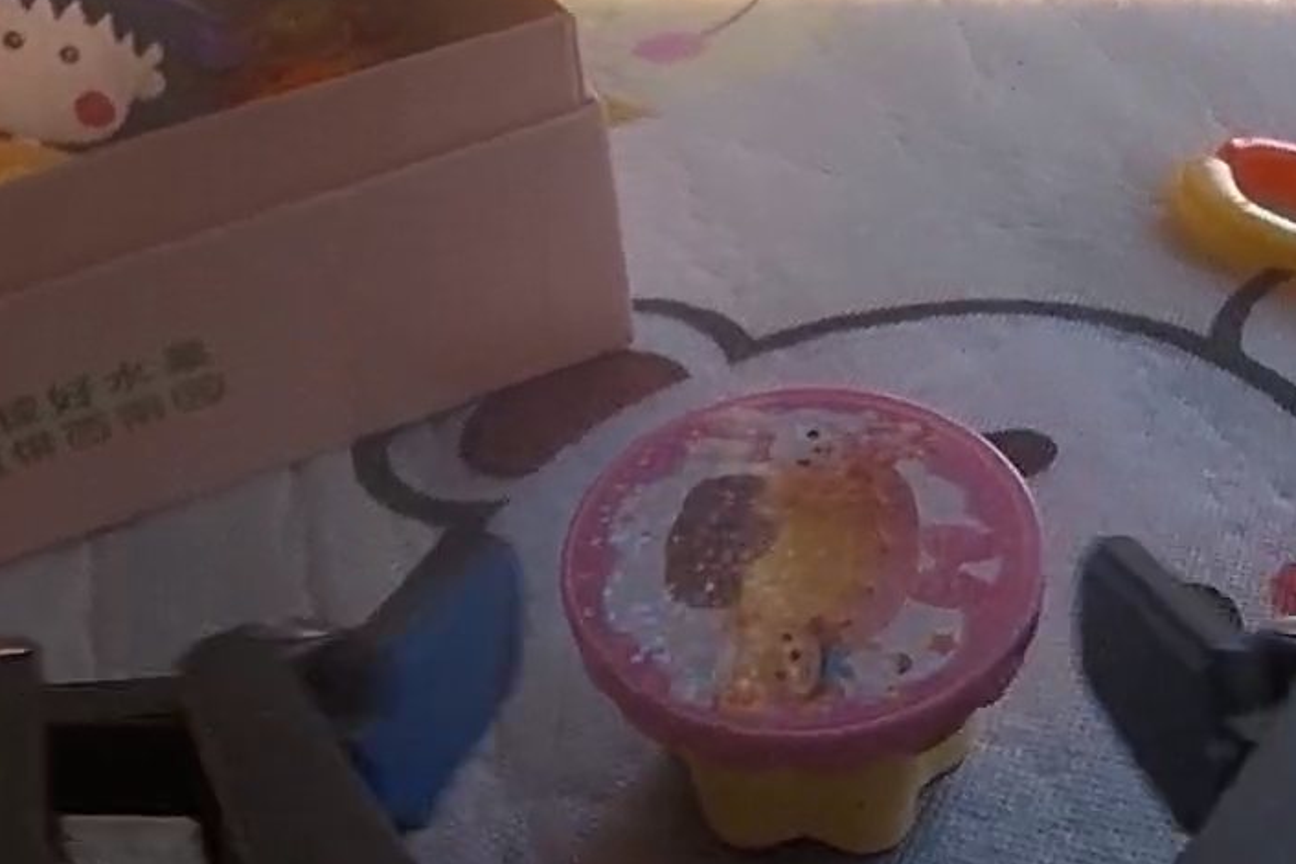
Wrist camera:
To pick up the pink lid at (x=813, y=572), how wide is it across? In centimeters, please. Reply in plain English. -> The pink lid at (x=813, y=572) is approximately 5.4 centimeters in width.
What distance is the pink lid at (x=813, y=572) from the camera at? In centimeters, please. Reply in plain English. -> The depth of the pink lid at (x=813, y=572) is 14.9 centimeters.
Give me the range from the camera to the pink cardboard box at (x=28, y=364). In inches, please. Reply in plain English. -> The depth of the pink cardboard box at (x=28, y=364) is 7.6 inches.
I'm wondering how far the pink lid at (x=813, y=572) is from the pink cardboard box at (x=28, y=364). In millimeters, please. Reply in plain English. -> Going straight from the pink cardboard box at (x=28, y=364) to the pink lid at (x=813, y=572) covers 131 millimeters.
